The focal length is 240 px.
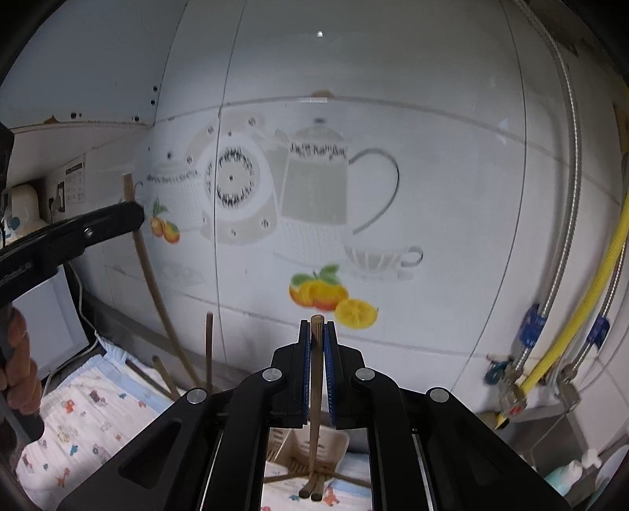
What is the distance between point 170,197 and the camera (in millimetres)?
271

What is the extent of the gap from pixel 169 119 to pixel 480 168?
369mm

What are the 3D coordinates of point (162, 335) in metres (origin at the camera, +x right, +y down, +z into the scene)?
(-0.280, 0.126, 0.373)

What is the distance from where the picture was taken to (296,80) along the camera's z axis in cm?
19.0

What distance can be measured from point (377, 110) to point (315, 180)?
0.092 metres

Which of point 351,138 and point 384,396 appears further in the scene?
point 351,138

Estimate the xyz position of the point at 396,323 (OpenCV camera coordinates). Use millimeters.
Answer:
(90, 61, 248)

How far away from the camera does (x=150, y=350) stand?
14.16 inches

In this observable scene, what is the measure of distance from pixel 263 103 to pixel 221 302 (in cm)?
24.6

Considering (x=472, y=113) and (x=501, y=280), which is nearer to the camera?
(x=472, y=113)

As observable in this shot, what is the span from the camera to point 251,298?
0.286 meters

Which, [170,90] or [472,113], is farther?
[170,90]

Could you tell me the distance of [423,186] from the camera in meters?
0.197

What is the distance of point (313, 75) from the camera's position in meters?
0.185

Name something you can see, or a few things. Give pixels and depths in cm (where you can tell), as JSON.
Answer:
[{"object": "patterned cloth", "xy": [79, 425]}, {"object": "teapot decal", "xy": [315, 185], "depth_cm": 22.3}, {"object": "yellow gas hose", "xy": [582, 311]}, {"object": "white appliance", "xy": [43, 315]}]

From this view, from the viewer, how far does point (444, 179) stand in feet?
0.622

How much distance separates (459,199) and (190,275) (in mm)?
334

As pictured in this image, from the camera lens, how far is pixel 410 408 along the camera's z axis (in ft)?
0.215
